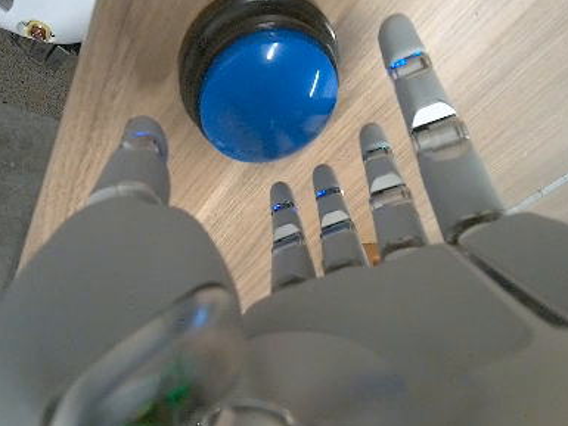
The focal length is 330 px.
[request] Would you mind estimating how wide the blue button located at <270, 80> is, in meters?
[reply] 0.066 meters
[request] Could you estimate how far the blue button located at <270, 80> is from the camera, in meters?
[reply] 0.149 meters
